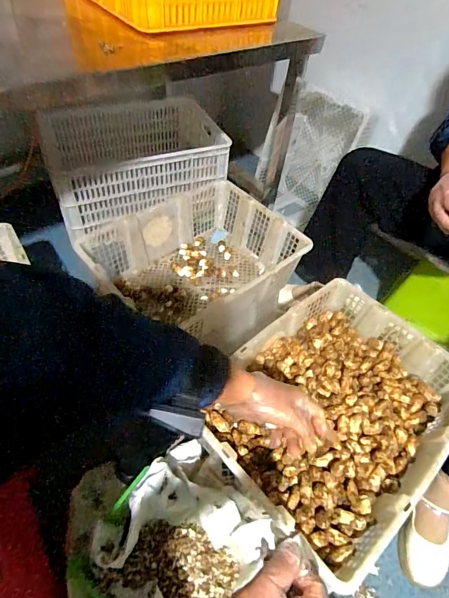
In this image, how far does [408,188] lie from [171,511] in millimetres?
903

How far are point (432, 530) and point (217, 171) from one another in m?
1.128

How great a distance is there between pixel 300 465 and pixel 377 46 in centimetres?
132.0

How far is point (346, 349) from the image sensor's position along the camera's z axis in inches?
30.21

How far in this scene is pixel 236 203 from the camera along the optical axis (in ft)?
3.359

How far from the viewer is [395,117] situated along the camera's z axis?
1238 mm

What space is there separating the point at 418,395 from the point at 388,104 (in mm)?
1014

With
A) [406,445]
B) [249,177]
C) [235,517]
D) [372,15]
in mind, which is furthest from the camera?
[249,177]

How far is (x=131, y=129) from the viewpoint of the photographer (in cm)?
138.2

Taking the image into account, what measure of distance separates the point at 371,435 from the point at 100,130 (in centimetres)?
134.5

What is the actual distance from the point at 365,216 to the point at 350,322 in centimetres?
32.6

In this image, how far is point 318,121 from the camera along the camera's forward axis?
4.556ft

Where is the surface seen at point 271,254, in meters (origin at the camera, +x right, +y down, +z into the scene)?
(0.132, -0.125, 1.006)

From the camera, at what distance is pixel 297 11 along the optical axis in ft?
3.913

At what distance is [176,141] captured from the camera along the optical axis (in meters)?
1.468

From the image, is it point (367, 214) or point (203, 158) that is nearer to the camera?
point (367, 214)

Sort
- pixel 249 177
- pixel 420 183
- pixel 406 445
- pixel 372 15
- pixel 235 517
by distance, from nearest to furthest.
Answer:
pixel 406 445, pixel 235 517, pixel 420 183, pixel 372 15, pixel 249 177

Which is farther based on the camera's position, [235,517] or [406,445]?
[235,517]

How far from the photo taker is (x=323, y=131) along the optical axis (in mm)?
1413

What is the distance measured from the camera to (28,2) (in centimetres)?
99.5

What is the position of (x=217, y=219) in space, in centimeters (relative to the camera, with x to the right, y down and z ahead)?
(-2.2, -24.2, 109.3)

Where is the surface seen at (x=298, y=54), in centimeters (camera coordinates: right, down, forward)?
(19.4, -64.0, 94.0)

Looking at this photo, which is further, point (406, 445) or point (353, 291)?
point (353, 291)
